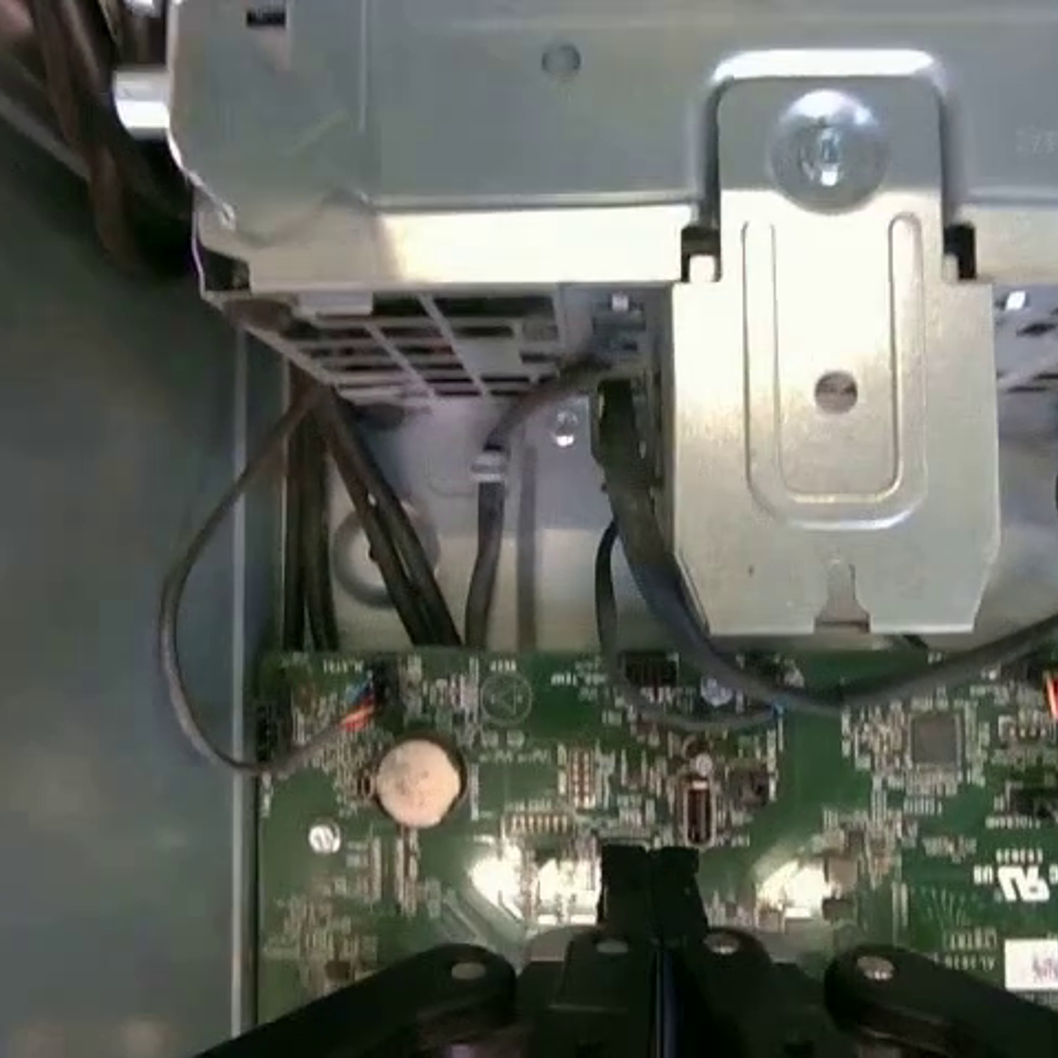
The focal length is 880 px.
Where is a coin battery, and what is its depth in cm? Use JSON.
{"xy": [419, 776], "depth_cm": 20.3}
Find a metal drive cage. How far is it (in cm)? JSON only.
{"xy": [825, 375], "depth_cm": 13.0}
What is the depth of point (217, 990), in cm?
19.4
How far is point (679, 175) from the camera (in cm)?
13.2
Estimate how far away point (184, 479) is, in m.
0.18
